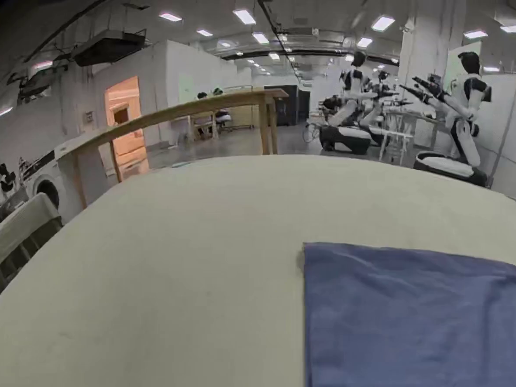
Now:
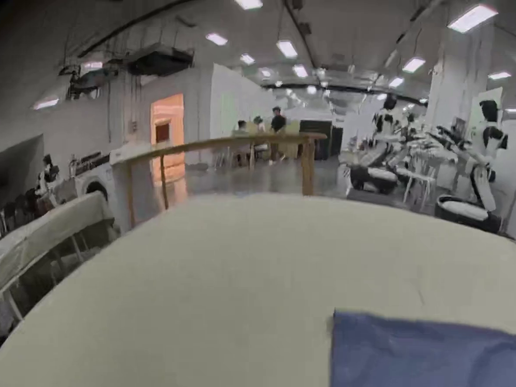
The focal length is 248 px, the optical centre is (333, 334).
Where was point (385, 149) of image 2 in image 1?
[355, 108]
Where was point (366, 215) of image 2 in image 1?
[334, 167]
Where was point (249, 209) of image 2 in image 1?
[186, 178]
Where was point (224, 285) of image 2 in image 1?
[114, 297]
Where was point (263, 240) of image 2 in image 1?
[187, 213]
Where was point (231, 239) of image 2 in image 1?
[147, 221]
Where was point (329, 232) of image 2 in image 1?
[280, 191]
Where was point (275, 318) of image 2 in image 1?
[167, 356]
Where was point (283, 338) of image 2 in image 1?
out of view
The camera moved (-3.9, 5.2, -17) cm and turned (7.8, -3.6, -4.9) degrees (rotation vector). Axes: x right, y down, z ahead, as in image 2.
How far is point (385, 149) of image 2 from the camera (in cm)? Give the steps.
Match in image 1: (355, 108)
Lens distortion: too large to triangulate
Estimated depth ≈ 286.4 cm
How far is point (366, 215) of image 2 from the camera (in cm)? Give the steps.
Match in image 1: (334, 167)
Lens distortion: too large to triangulate
Estimated depth ≈ 77.5 cm
